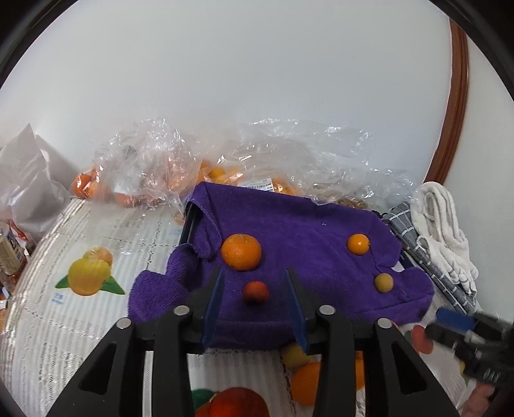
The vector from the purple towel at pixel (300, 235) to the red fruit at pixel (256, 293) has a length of 13.8cm.
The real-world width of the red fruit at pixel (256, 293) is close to 2.3cm.
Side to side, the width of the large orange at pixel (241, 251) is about 4.1cm.
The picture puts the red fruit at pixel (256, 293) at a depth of 16.5cm.
